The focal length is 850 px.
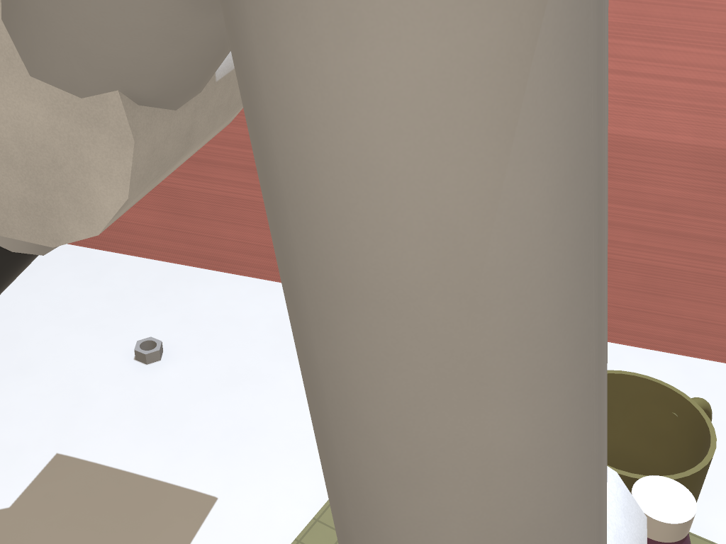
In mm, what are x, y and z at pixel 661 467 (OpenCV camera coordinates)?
(183, 120, 519)

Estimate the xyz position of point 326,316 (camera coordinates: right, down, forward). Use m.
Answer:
(-0.008, 0.010, 0.186)

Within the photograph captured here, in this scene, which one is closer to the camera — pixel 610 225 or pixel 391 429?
pixel 391 429

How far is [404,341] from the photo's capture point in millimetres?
178

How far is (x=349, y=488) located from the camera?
214mm

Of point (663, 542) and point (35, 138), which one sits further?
point (663, 542)

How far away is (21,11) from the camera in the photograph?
259 mm

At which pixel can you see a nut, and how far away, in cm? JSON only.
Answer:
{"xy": [148, 350], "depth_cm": 64.6}

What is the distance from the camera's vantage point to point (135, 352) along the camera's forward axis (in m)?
0.647

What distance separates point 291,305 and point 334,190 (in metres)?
0.046

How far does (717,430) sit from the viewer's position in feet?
1.995

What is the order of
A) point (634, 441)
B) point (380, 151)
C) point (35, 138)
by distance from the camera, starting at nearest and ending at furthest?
point (380, 151) < point (35, 138) < point (634, 441)

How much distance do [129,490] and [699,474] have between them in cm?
34.2

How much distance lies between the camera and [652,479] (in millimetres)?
413

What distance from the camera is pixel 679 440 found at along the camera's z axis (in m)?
0.500

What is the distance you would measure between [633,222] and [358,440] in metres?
0.639

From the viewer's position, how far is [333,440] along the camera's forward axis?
0.210m
